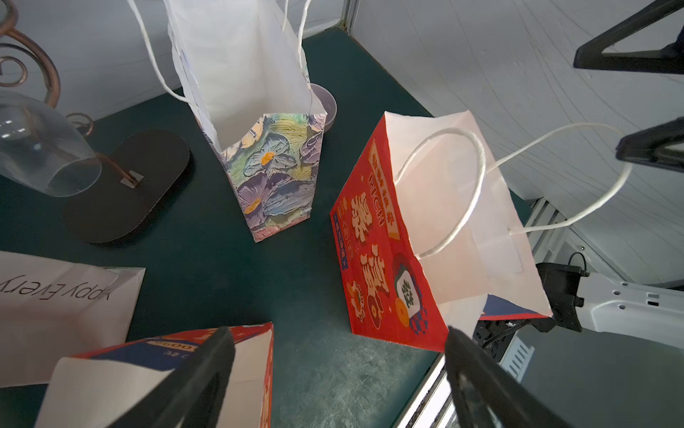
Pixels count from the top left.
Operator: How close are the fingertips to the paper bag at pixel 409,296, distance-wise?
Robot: about 14 centimeters
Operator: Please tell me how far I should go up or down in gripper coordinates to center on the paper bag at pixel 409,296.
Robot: down 7 centimeters
